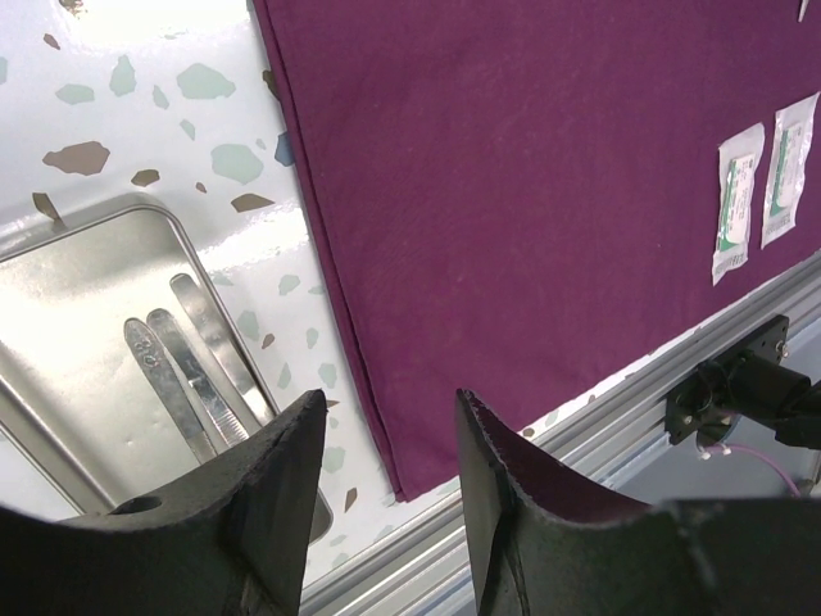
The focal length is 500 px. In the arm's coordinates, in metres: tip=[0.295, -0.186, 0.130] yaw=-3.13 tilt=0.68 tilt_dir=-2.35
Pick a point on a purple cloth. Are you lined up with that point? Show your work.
Purple cloth: pixel (508, 157)
Going straight down, the gripper lands at: (278, 281)
Offset right in the picture ≈ 0.137 m
Offset up in the picture ≈ 0.053 m
Picture right, in the arm's axes = (cos(yaw), sin(yaw)) = (cos(-3.13), sin(-3.13)) = (-1.000, -0.012)
Picture up, in the arm's axes = (-sin(yaw), cos(yaw)) = (0.012, -1.000)
Move = offset right × picture right + offset up × picture up = 0.137 × (-1.000, -0.012) + 0.053 × (0.012, -1.000) = (-0.136, -0.055) m
Target = tip + move = (0.295, -0.186) + (-0.136, -0.055) = (0.159, -0.241) m
Distance to move = √((-0.136)² + (-0.055)²) = 0.147 m
Lined up (within 0.02 m)? 0.147 ≥ 0.02, so no
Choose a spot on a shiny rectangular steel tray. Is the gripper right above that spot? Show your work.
Shiny rectangular steel tray: pixel (130, 379)
Going straight down, the gripper lands at: (278, 281)
Offset right in the picture ≈ -0.070 m
Offset up in the picture ≈ -0.034 m
Picture right, in the arm's axes = (cos(yaw), sin(yaw)) = (cos(-3.13), sin(-3.13)) = (-1.000, -0.012)
Picture up, in the arm's axes = (-sin(yaw), cos(yaw)) = (0.012, -1.000)
Move = offset right × picture right + offset up × picture up = -0.070 × (-1.000, -0.012) + (-0.034) × (0.012, -1.000) = (0.070, 0.035) m
Target = tip + move = (0.295, -0.186) + (0.070, 0.035) = (0.365, -0.151) m
Distance to move = √(0.070² + 0.035²) = 0.078 m
Lined up (within 0.02 m)? 0.078 ≥ 0.02, so no
